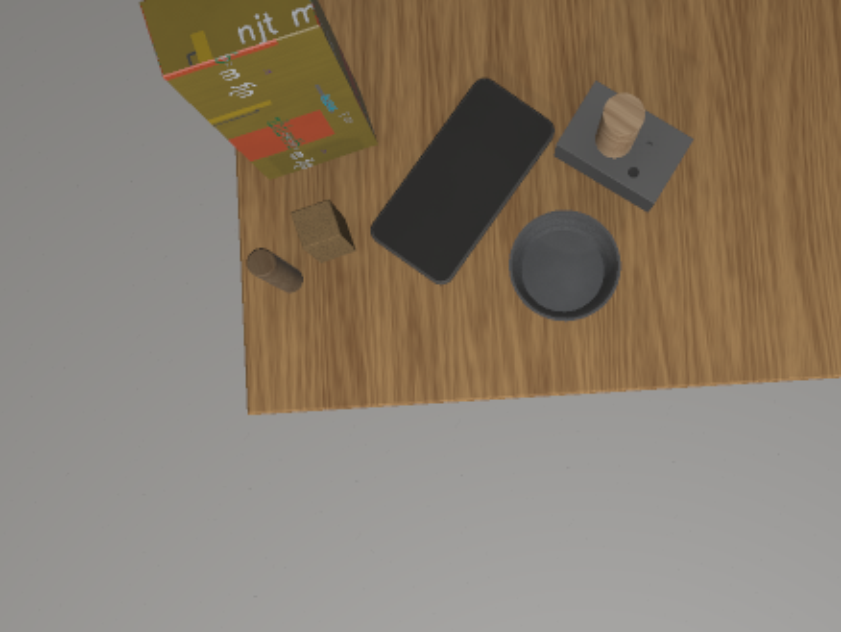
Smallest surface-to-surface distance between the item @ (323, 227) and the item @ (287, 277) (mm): 16
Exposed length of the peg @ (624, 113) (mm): 61
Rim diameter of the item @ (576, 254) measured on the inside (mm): 75
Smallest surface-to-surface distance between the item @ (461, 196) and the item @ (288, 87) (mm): 32
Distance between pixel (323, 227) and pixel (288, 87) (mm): 115
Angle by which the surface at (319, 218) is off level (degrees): 0
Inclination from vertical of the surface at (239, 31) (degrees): 90
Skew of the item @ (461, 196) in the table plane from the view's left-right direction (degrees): 54
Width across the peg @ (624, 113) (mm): 27
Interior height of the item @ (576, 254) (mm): 27
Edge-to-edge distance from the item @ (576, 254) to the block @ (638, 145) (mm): 32
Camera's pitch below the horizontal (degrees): 82
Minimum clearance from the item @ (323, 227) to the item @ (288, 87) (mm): 45
